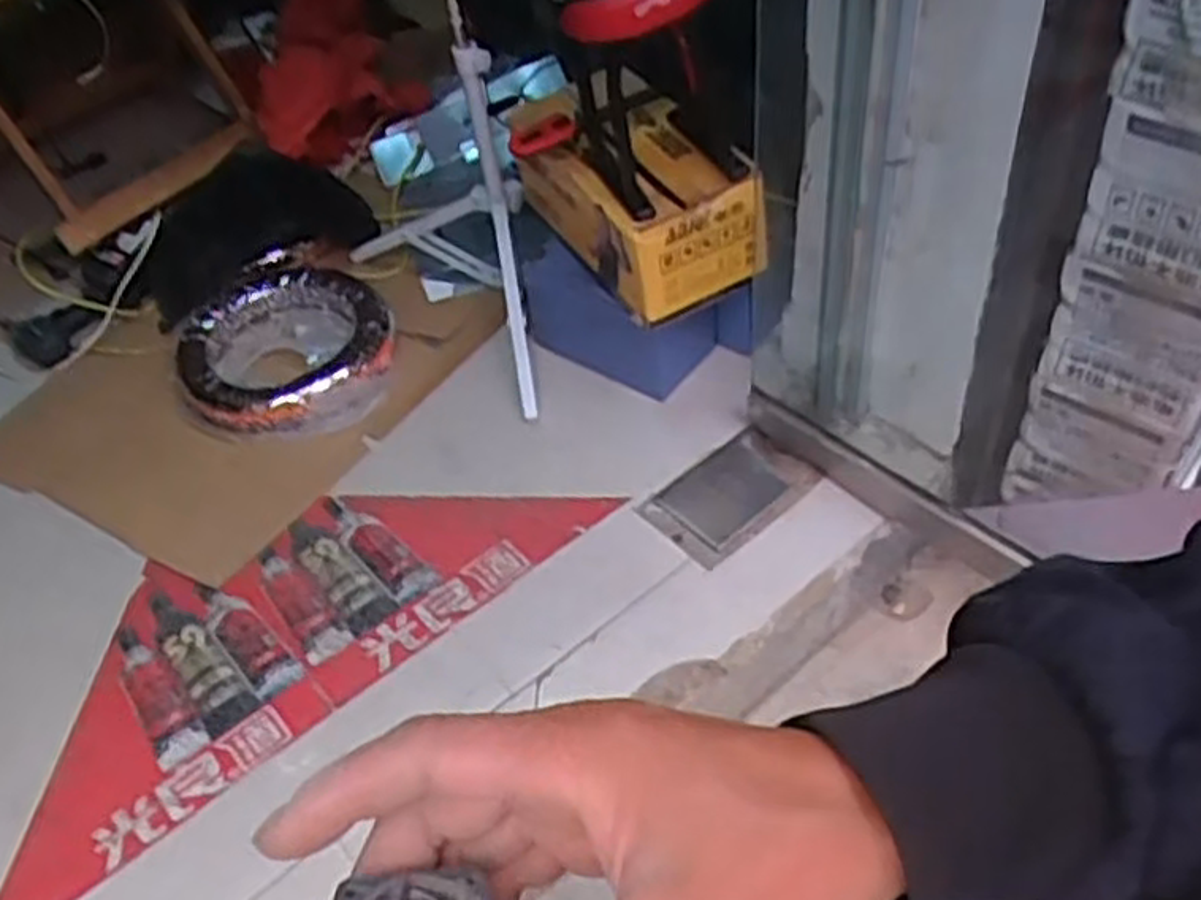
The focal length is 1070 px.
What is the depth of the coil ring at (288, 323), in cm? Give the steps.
Opposite edges: (176, 348), (394, 348)
Actual size ≈ 35.5 cm
Size in pixels = 394 - 176 = 218 px
Distance = focal length * actual size / size in pixels = 1070 * 35.5 / 218 = 174.2 cm
